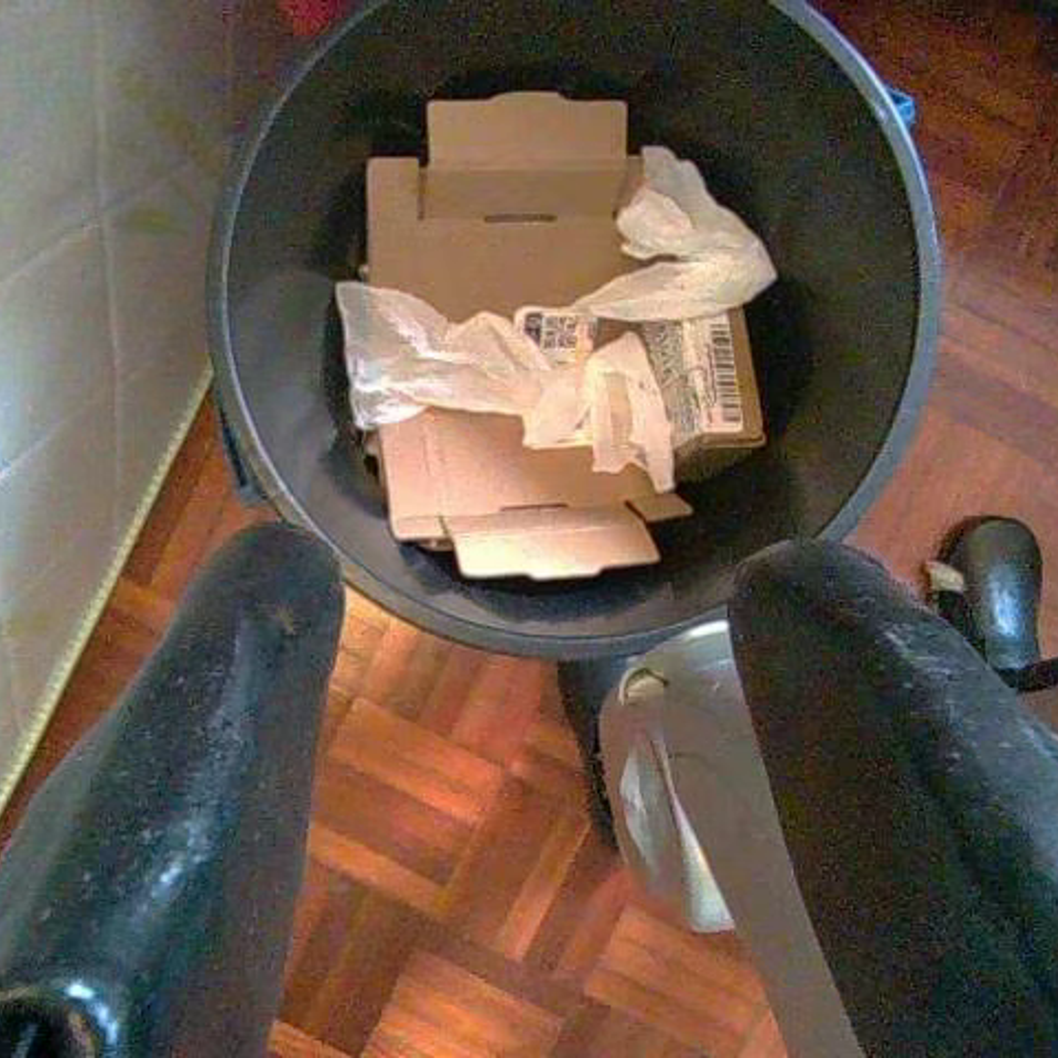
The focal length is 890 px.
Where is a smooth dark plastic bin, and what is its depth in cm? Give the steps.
Location: (258, 199)
Opposite edges: (212, 330), (940, 330)
Size in pixels = 940 - 212 = 728 px
Real size ~ 29.3 cm
Distance = focal length * real size / size in pixels = 890 * 29.3 / 728 = 35.8 cm
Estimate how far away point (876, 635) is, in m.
0.076
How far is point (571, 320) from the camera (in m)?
0.513
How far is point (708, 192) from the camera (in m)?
0.470
